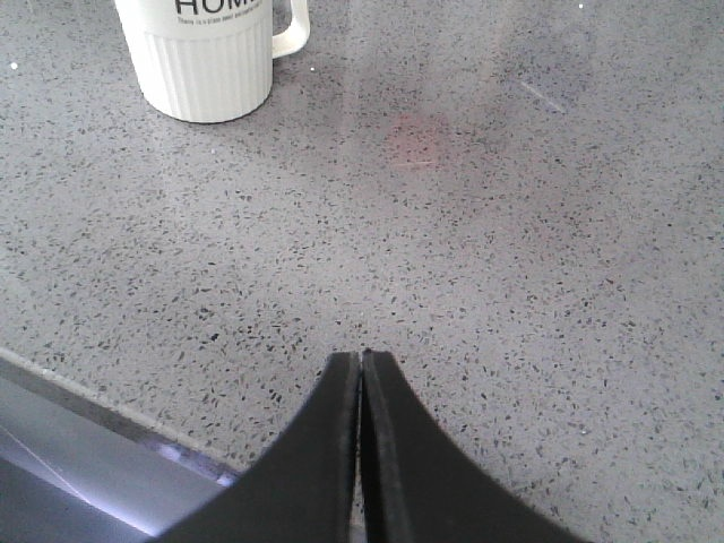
1. Guess how far the surface at (342, 115) is from the lens. Tell me briefly.
I'd estimate 326 mm.
2. Give me the range from the camera to the surface at (373, 511). Tell me briefly.
Estimated at 81 mm.
3. How far away does the surface at (419, 415) sit from the point where this was shot? Tell me briefly.
Roughly 87 mm from the viewpoint.
4. Find the depth of the surface at (621, 183). Tell me briefly.
Somewhere near 318 mm.
5. What distance is the surface at (439, 44) from the camera at? Tell me briefly.
Somewhere near 380 mm.
